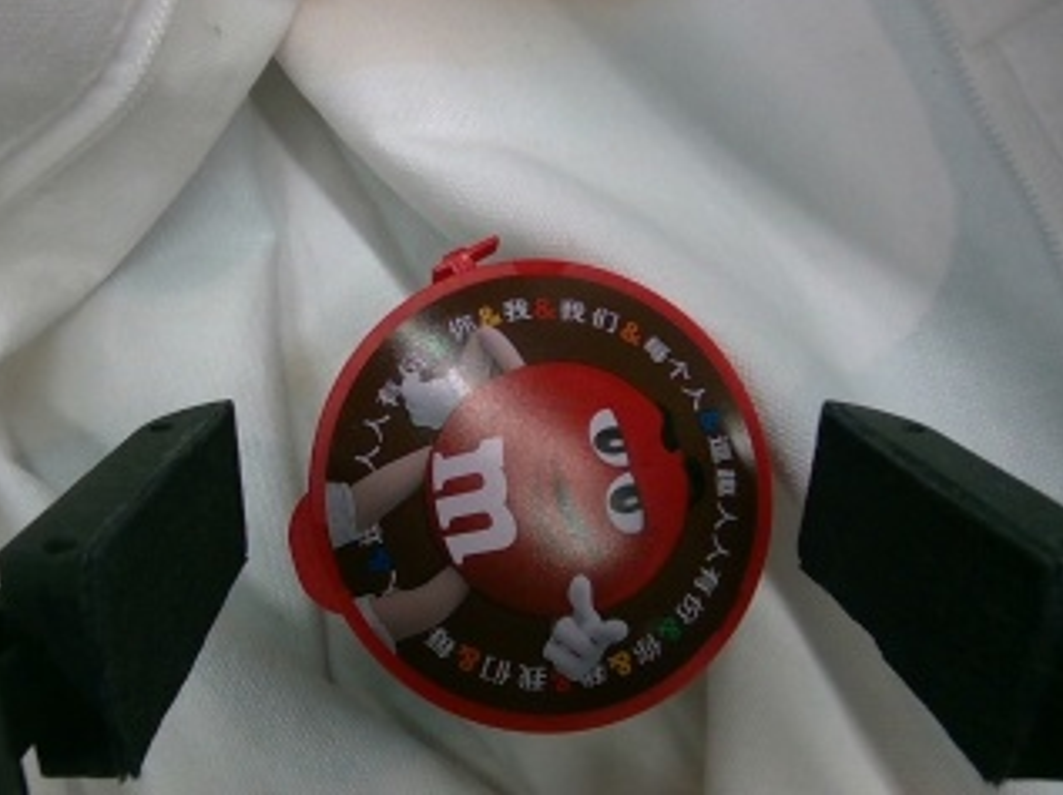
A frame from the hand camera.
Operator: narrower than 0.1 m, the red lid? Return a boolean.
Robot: true
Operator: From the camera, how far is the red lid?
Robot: approximately 0.095 m
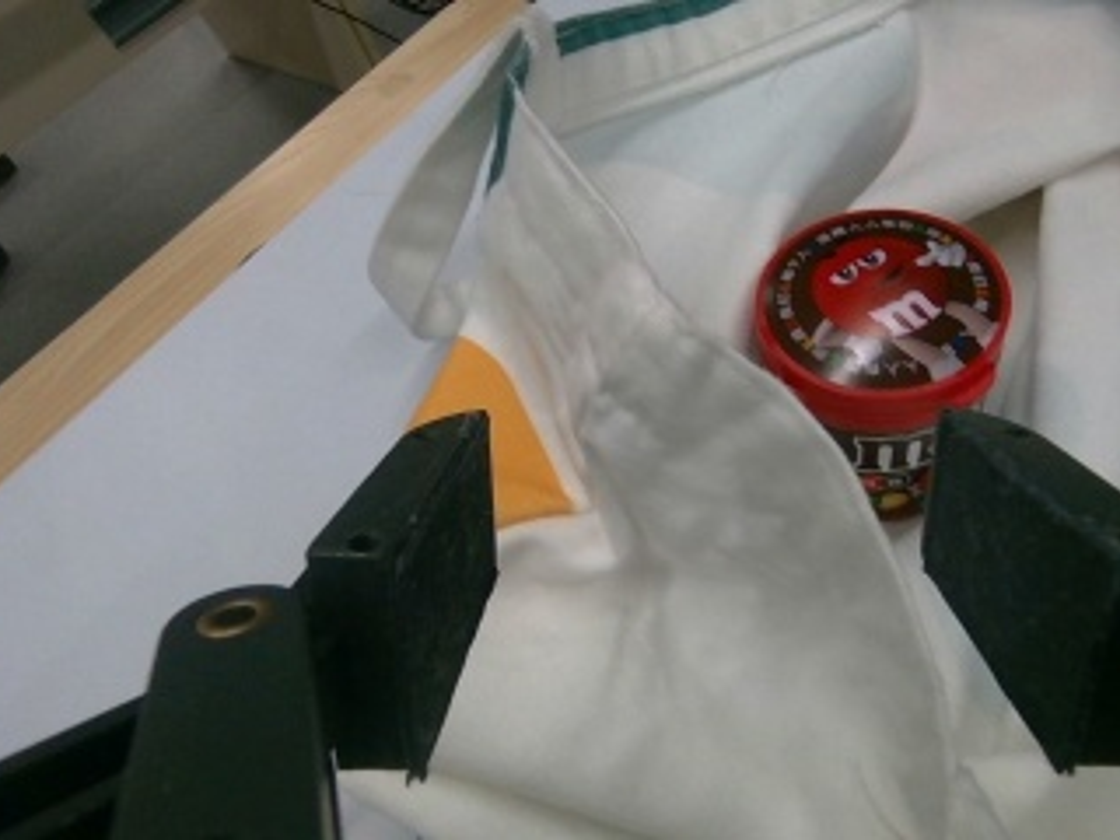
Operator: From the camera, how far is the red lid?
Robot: approximately 0.194 m
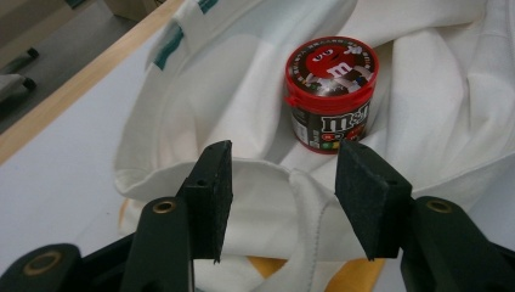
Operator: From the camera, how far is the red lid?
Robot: approximately 0.182 m
